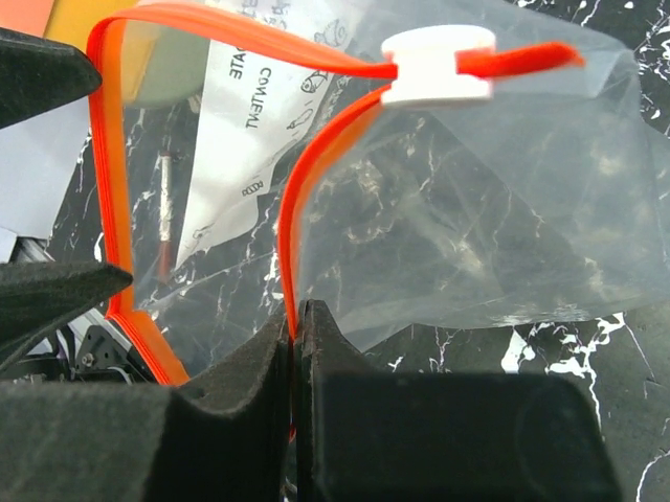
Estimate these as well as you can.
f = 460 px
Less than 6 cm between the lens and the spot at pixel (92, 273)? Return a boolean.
false
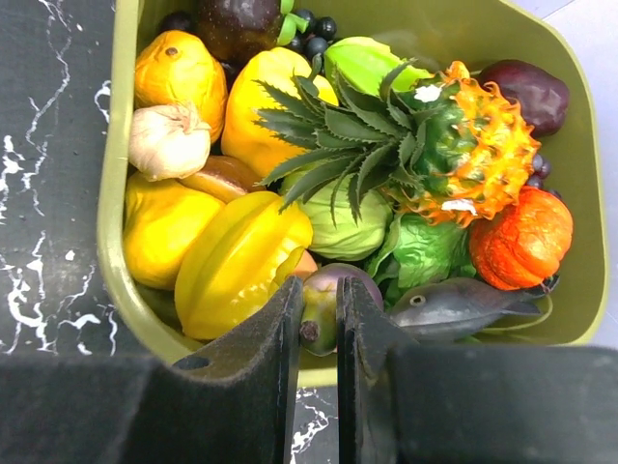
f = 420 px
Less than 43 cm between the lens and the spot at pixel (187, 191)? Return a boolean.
true
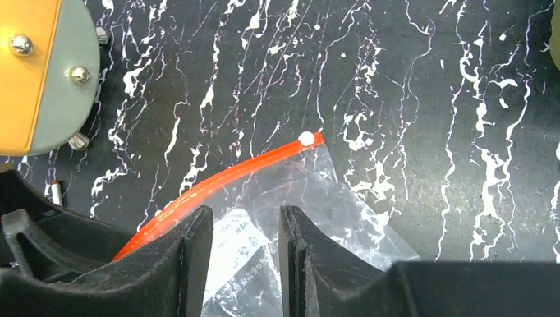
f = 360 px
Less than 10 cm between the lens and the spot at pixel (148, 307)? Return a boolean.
true
